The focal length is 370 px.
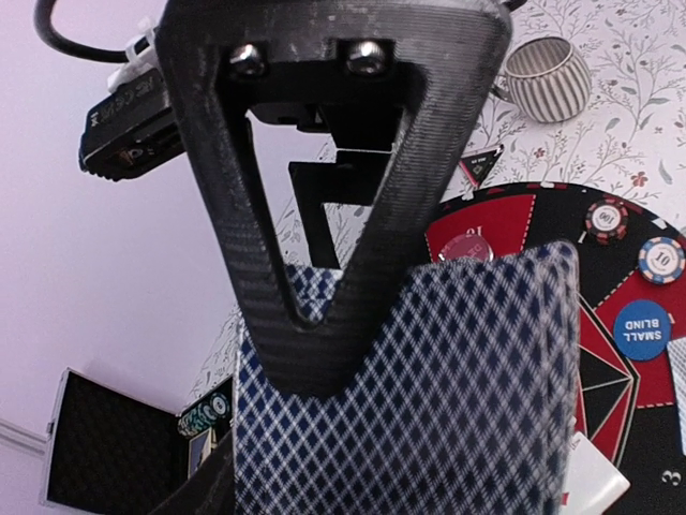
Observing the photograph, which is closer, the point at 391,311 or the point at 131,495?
the point at 391,311

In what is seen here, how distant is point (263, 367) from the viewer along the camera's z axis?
0.067 meters

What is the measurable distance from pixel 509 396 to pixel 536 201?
1.118 feet

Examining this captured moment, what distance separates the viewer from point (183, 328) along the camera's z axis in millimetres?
599

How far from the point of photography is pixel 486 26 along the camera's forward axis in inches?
1.85

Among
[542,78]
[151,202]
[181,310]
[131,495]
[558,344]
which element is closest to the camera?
[558,344]

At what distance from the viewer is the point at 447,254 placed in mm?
379

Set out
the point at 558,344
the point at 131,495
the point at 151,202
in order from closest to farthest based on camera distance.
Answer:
the point at 558,344
the point at 131,495
the point at 151,202

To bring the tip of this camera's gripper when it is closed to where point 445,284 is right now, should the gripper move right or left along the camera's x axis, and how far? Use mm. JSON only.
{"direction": "right", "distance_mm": 18}

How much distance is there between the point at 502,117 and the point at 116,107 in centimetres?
45.0

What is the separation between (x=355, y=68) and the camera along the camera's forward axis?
0.180ft

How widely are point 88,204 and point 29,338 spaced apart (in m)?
0.242

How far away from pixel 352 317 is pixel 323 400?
0.71 inches

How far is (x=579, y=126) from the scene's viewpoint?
33.4 cm

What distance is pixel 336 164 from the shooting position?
162 millimetres

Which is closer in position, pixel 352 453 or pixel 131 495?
pixel 352 453

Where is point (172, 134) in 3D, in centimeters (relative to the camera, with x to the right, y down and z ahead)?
(-6.4, -4.5, 12.4)

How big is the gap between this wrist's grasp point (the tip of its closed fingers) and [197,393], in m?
0.595

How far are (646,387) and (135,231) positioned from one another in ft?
2.190

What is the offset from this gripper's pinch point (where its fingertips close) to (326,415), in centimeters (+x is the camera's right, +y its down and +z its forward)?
(-0.3, -2.1, -2.8)

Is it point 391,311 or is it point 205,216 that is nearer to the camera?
point 391,311

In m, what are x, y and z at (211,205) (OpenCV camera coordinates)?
(-0.023, -0.009, 0.062)

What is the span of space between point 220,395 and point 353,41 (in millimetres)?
531

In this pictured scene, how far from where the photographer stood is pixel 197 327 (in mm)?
616

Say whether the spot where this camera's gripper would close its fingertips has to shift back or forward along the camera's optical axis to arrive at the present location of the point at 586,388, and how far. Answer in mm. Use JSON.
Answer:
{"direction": "forward", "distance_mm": 127}

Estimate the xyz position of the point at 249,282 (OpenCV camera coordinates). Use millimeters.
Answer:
(-16, 5, 65)

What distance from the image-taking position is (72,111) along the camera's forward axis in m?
0.439
